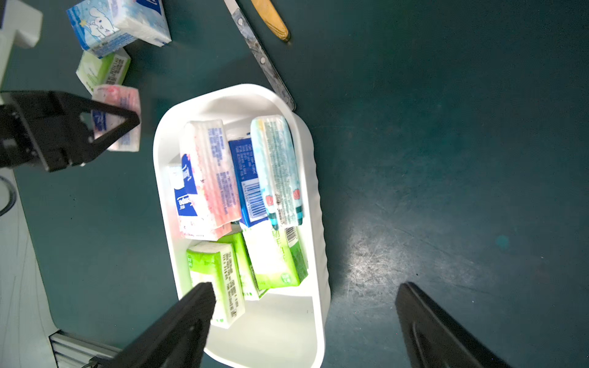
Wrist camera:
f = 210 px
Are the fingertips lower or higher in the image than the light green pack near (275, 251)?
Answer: In the image, the fingertips appear lower than the light green pack near (275, 251).
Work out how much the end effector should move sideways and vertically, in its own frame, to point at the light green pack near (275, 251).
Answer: The sideways and vertical offset from the gripper's axis to the light green pack near (275, 251) is 3.0 cm to the left and 6.6 cm down.
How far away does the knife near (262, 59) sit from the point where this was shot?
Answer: It's about 22.1 cm away.
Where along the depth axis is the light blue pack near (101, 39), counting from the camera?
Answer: 25.7 cm.
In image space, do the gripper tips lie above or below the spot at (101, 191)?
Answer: In the picture, the gripper tips are below the spot at (101, 191).
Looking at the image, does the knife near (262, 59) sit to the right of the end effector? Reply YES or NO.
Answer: NO
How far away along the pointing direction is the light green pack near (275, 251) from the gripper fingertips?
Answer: Looks like 9.6 cm.
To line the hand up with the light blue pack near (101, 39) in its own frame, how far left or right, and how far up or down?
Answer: To line the gripper up with the light blue pack near (101, 39) in its own frame, it should move 25.4 cm to the left and 12.0 cm up.
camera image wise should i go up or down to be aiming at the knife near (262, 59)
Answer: Direction: up.
